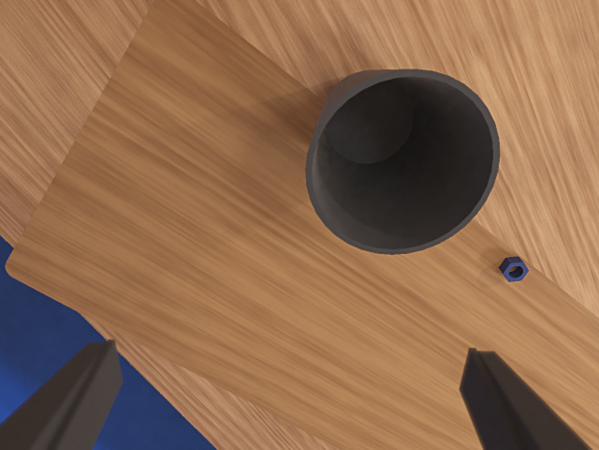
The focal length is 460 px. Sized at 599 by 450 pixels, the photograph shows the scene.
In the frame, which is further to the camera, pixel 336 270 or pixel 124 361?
pixel 124 361

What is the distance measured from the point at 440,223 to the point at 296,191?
0.368ft

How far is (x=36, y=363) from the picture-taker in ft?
1.806

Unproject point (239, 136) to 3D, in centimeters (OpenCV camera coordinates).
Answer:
(-3.9, -5.6, 29.5)

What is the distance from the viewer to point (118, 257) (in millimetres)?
332

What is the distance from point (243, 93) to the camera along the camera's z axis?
284 mm

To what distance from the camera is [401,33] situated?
0.890ft

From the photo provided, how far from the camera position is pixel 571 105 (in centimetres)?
29.2

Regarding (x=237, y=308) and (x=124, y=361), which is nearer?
(x=237, y=308)

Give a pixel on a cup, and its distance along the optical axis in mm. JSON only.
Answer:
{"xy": [401, 159], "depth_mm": 289}

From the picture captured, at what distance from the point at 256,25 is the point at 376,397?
0.308 meters

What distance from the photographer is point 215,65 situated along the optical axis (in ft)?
0.905

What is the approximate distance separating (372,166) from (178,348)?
21.1 centimetres

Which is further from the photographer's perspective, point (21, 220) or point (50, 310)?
point (50, 310)

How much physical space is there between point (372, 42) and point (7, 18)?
0.690 ft

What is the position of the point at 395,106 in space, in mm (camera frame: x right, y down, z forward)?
(59, -73, 286)

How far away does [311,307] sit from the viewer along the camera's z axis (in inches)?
13.97

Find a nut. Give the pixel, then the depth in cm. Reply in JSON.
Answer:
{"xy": [515, 274], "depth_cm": 34.2}

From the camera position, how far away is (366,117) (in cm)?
28.8
